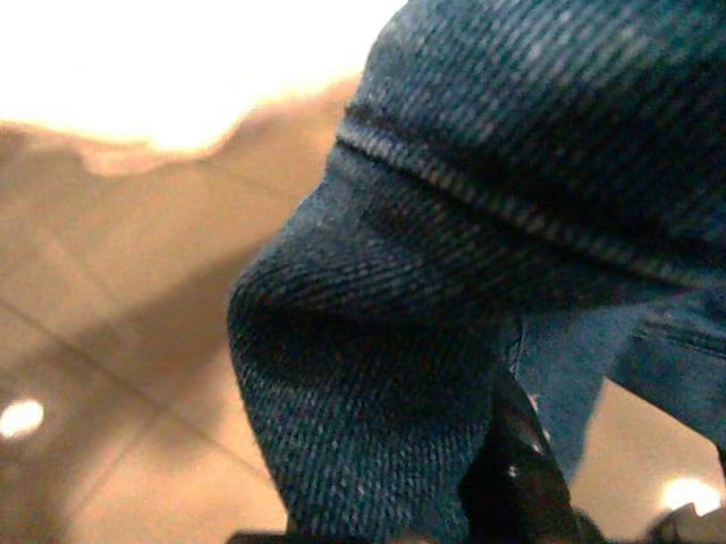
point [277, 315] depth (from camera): 5.7 cm
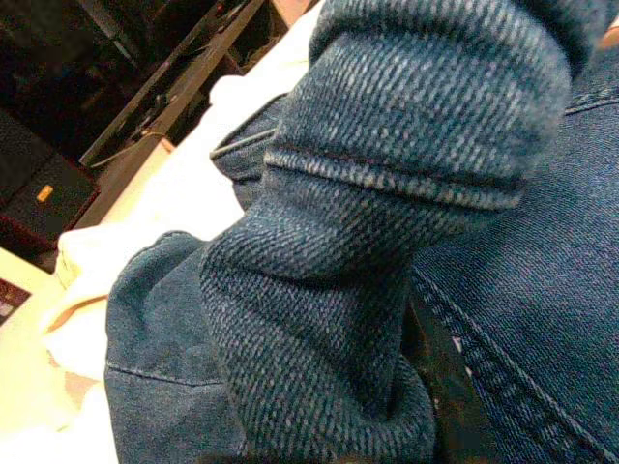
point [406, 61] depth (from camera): 5.3 cm
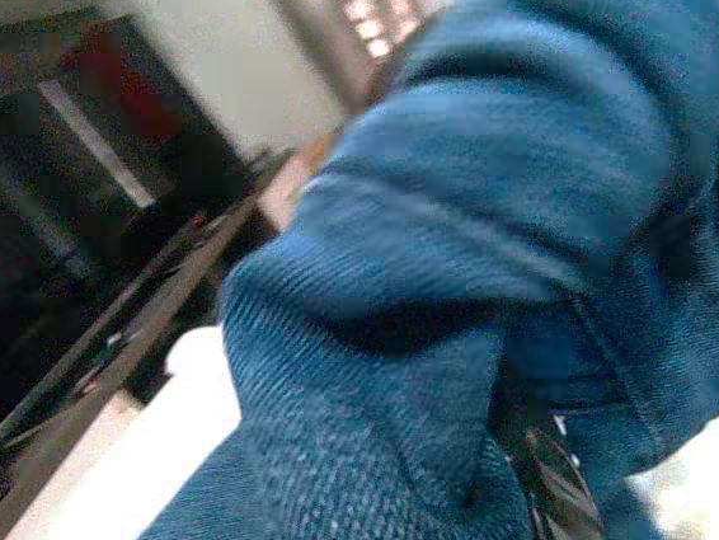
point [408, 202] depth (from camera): 6.2 cm
